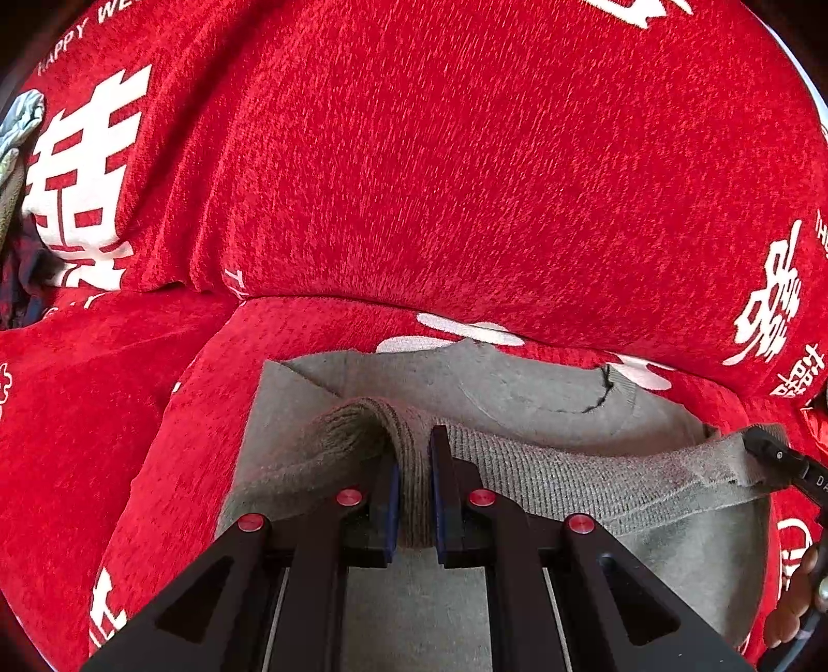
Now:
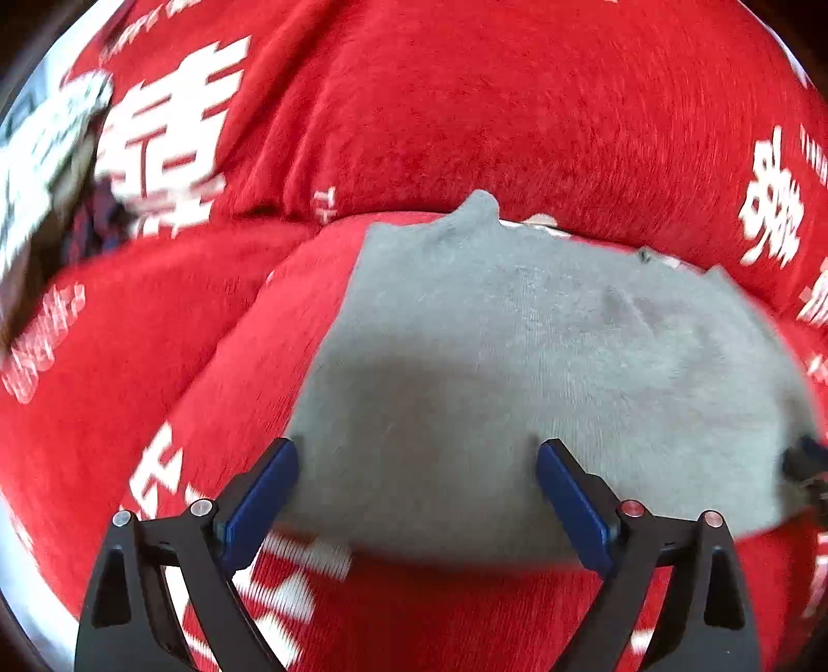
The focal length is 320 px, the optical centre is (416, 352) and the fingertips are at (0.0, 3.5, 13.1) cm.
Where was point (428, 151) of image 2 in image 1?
[347, 247]
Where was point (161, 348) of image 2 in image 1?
[83, 470]
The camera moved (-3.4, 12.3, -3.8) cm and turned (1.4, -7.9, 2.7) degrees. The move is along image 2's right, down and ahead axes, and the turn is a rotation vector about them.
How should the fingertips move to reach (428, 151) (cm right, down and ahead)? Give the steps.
Match in image 1: (347, 247)
Lens distortion: too large to triangulate
Depth ≈ 26.1 cm
Right of the camera ≈ 1.1 cm
Down from the camera ≈ -19.2 cm
Offset = (right, down, depth) − fingertips = (1.1, -19.2, 26.1) − (0.0, 3.5, 13.1) = (1.1, -22.7, 13.0) cm
Between the fingers? no
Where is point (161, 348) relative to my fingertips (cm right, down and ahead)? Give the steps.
Match in image 1: (83, 470)
Lens distortion: too large to triangulate
Depth ≈ 20.1 cm
Right of the camera ≈ -21.0 cm
Down from the camera ≈ -0.3 cm
Offset = (right, down, depth) − fingertips = (-21.0, -0.3, 20.1) − (0.0, 3.5, 13.1) = (-21.0, -3.8, 7.0) cm
Between the fingers? no
